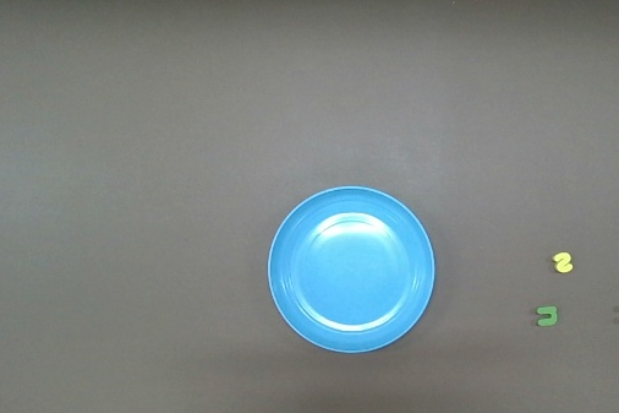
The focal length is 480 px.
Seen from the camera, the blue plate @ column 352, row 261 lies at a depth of 22.9 in.
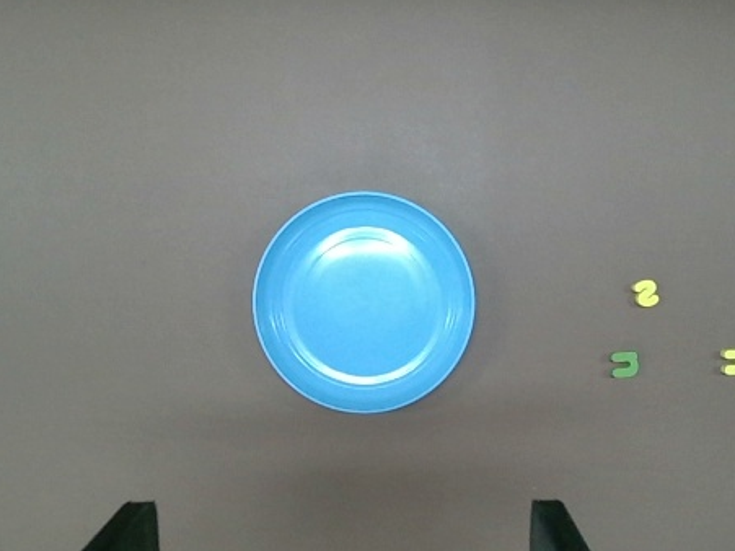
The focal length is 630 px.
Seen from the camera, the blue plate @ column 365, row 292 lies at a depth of 22.8 in.
